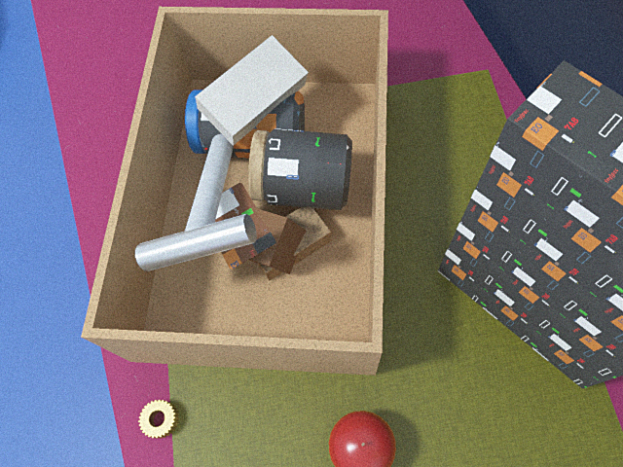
- How far back from the lens is the box at (600, 233)?
- 35.5 cm
- Is the gap between the camera and the gear at (151, 414) smaller than 34 cm?
- no
- Compute the depth of the block at (251, 89) in camera coordinates.
- 58.4 cm
- What depth does the camera see the spot at (129, 318) at?
- 56.1 cm
- How far from the gear at (151, 414) is the spot at (373, 3)?
- 60.6 cm
